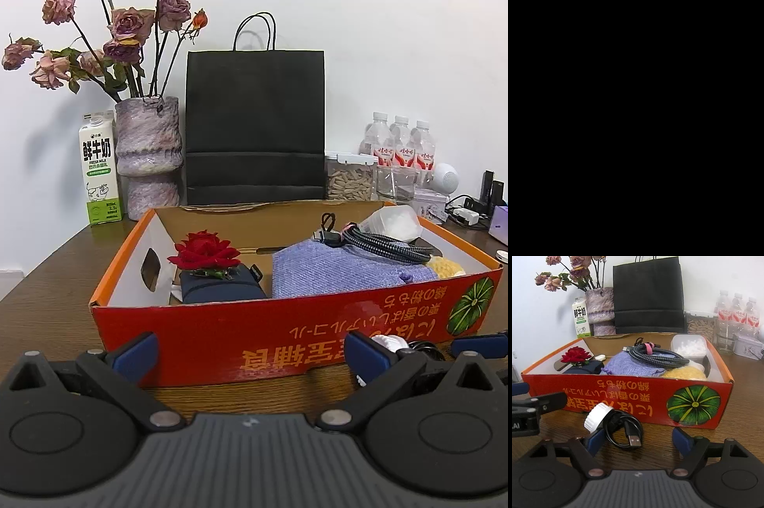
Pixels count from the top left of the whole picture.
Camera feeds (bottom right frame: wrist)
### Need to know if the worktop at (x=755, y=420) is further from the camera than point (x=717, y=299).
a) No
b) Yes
a

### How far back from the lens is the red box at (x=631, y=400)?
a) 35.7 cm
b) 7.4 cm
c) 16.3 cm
c

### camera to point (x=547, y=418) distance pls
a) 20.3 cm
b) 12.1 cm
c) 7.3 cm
a

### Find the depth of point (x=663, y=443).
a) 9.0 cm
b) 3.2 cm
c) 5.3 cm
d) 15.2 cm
d

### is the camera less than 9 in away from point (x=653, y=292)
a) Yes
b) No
b

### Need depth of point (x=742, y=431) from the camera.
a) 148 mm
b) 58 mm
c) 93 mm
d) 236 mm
a

